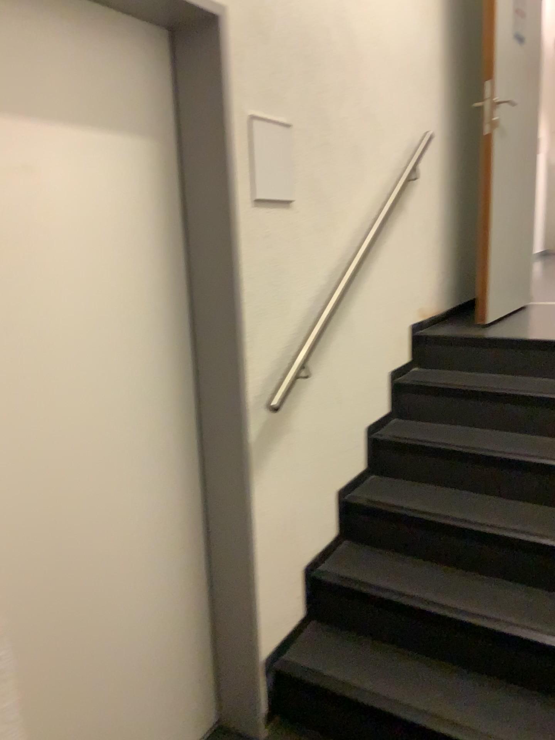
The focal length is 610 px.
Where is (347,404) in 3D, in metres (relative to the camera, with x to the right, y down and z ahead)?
(0.27, 0.16, 2.34)

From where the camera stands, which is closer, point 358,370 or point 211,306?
point 211,306

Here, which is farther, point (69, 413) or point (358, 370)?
point (358, 370)

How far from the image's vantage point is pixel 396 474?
7.97 feet

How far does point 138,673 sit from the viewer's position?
1618mm

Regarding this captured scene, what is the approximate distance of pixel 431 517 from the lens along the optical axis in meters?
2.11

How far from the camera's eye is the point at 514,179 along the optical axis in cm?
342

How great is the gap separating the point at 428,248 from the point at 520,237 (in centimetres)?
84

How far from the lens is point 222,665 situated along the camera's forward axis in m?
1.86

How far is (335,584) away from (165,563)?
0.65m

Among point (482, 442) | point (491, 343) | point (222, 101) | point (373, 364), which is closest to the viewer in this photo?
point (222, 101)

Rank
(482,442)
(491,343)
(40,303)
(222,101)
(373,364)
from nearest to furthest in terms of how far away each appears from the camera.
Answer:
(40,303) < (222,101) < (482,442) < (373,364) < (491,343)

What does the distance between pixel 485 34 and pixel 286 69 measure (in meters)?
1.49

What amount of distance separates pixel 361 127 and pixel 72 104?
4.17 feet

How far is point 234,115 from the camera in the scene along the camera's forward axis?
1.57m

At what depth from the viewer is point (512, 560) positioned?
78.7 inches

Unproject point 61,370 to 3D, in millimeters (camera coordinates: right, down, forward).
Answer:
(-468, 18, 1331)

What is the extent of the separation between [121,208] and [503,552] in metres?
1.59

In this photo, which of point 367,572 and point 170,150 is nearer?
point 170,150

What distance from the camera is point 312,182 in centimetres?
197

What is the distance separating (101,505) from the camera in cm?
146

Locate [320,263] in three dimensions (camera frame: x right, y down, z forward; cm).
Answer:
(15, -33, 206)

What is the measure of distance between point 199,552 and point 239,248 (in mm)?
879
